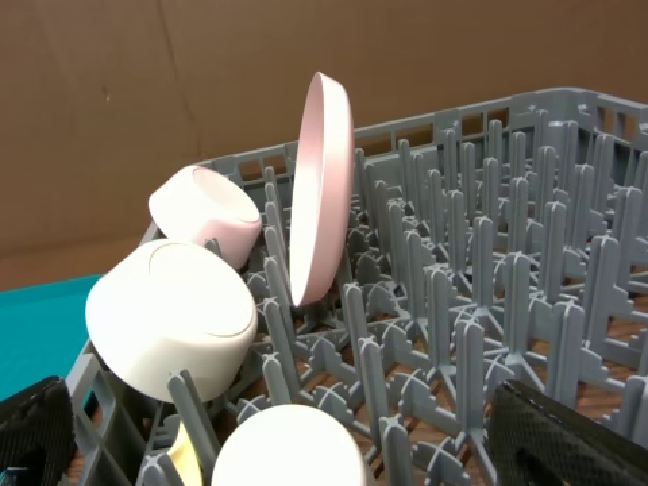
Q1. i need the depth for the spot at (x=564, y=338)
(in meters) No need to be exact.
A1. 0.24 m

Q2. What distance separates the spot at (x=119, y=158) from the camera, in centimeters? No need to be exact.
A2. 58 cm

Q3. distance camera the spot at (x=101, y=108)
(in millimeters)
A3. 546 mm

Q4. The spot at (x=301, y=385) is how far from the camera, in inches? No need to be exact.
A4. 13 in

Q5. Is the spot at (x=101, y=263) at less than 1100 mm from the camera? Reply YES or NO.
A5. YES

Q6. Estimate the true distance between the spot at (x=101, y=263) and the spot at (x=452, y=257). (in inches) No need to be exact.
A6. 18 in

